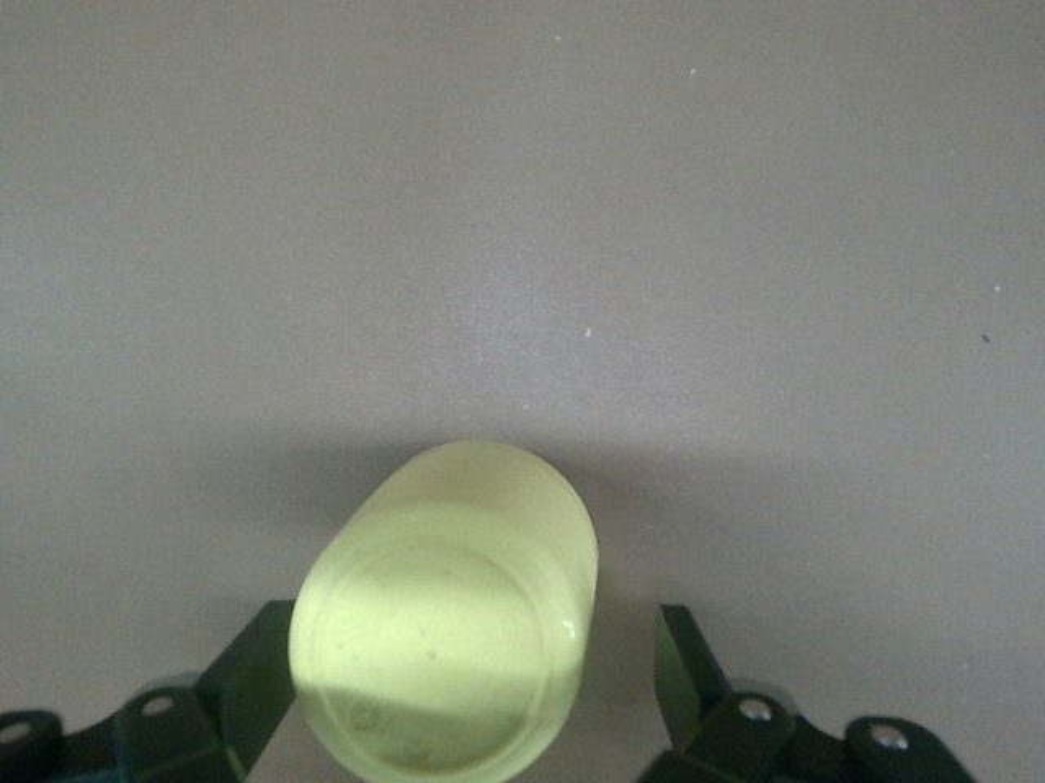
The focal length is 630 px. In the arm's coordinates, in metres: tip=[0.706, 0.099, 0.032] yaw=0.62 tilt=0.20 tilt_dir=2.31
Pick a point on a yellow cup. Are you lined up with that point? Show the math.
Yellow cup: pixel (446, 628)
Where the gripper would land: (485, 623)
Gap right in the picture ≈ -0.002 m
Gap up in the picture ≈ 0.014 m
Picture right, in the arm's axes = (cos(yaw), sin(yaw)) = (cos(0.62), sin(0.62)) = (0.814, 0.581)
Picture up, in the arm's axes = (-sin(yaw), cos(yaw)) = (-0.581, 0.814)
Move = gap right × picture right + gap up × picture up = -0.002 × (0.814, 0.581) + 0.014 × (-0.581, 0.814) = (-0.010, 0.010) m
New position = tip + move = (0.706, 0.099) + (-0.010, 0.010) = (0.696, 0.109) m
Distance to move = √((-0.010)² + 0.010²) = 0.014 m
Lined up (within 0.02 m)? 0.014 < 0.02, so yes
